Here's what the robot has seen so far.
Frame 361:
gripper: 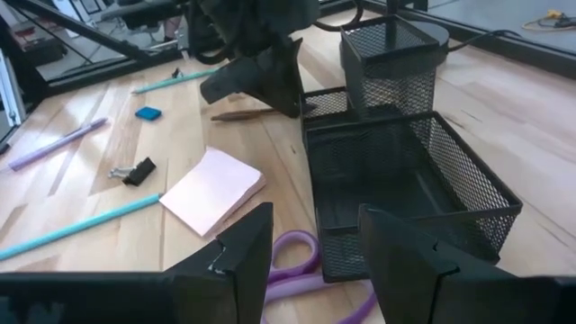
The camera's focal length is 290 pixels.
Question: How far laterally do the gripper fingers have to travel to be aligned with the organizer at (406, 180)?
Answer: 3.4 in to the right

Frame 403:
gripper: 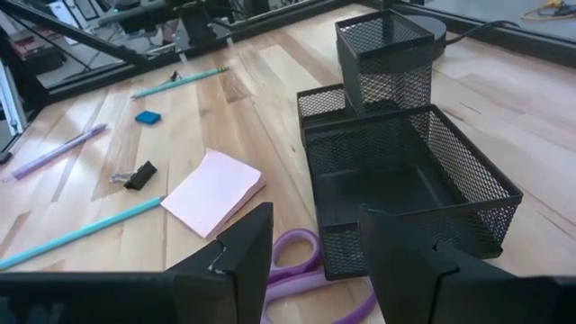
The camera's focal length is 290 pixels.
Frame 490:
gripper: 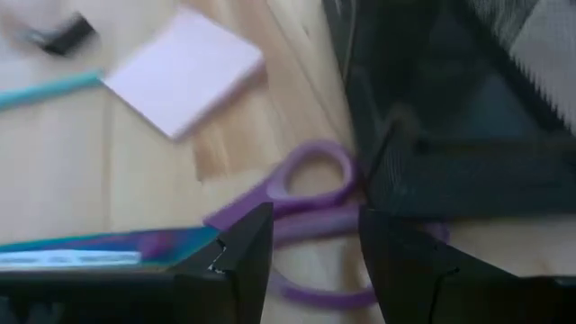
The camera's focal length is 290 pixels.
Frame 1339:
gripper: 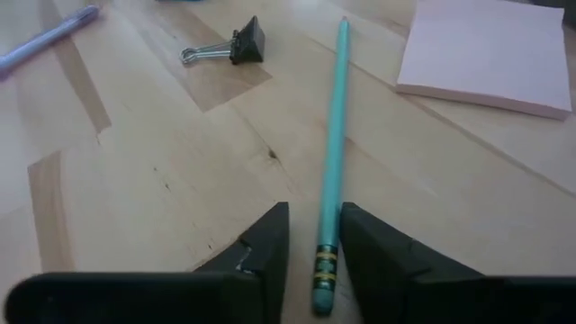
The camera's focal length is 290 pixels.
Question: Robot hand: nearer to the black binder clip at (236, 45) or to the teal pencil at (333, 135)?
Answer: the teal pencil

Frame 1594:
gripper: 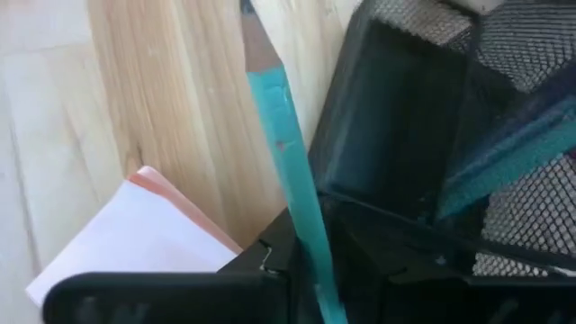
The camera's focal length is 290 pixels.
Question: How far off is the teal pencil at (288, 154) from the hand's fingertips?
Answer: about 2.0 in

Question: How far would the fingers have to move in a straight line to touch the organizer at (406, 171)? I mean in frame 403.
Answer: about 6.4 in

